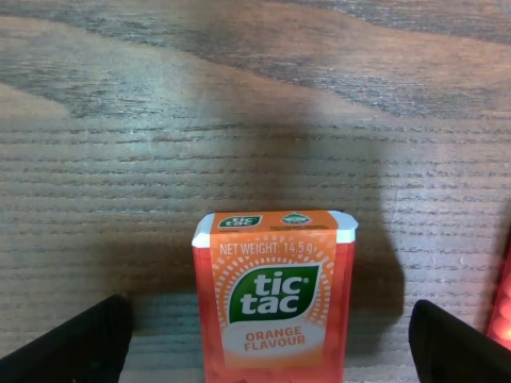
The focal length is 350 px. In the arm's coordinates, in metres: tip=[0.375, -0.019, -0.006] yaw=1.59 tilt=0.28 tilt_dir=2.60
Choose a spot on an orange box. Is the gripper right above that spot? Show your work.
Orange box: at (275, 293)
Where the gripper would land: (263, 320)
Error right in the picture ≈ 0.002 m
Error up in the picture ≈ 0.014 m
Picture right, in the arm's axes = (cos(yaw), sin(yaw)) = (cos(1.59), sin(1.59)) = (-0.019, 1.000)
Picture up, in the arm's axes = (-sin(yaw), cos(yaw)) = (-1.000, -0.019)
Move = error right · picture right + error up · picture up = 0.002 · (-0.019, 1.000) + 0.014 · (-1.000, -0.019) = (-0.014, 0.002) m
Target = tip + move = (0.375, -0.019) + (-0.014, 0.002) = (0.361, -0.017) m
Distance to move = √((-0.014)² + 0.002²) = 0.014 m
Lined up (within 0.02 m)? 0.014 < 0.02, so yes
